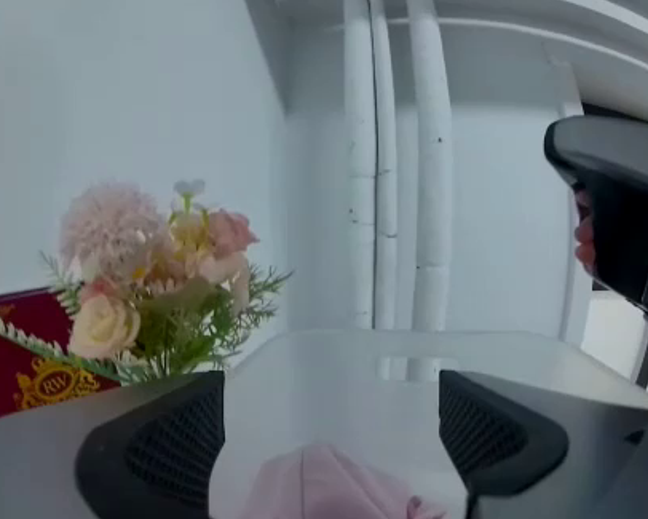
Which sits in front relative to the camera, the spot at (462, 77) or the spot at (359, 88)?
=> spot at (359, 88)
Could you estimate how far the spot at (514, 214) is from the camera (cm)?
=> 65.6
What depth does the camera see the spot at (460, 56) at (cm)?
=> 64.2
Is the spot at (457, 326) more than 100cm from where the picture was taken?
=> Nope
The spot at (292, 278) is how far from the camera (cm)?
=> 86.3
